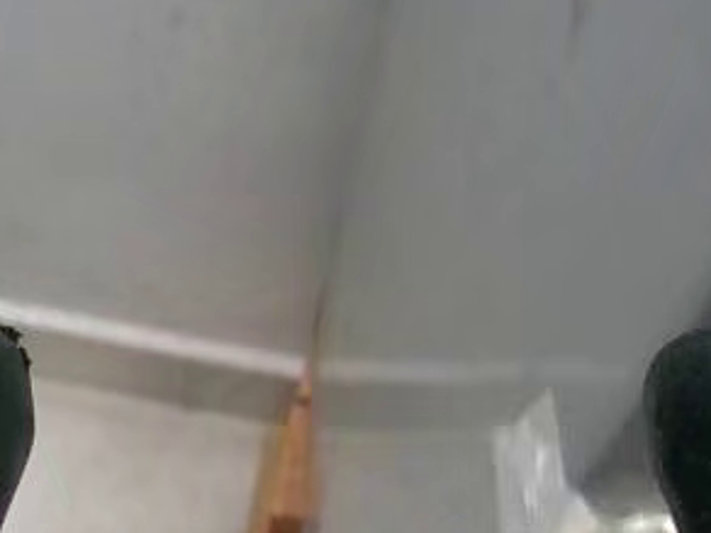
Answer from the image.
Looking through the camera, the spot at column 32, row 254 is about 82.2 centimetres away.
From the viewpoint of this photo, the spot at column 76, row 358 is 89.7 centimetres away.
Of the spot at column 556, row 458 and the spot at column 120, row 3, the more remote from the camera is the spot at column 120, row 3.
The direct distance between the spot at column 278, row 371 and the spot at column 120, row 3 works out to 36.4 centimetres.
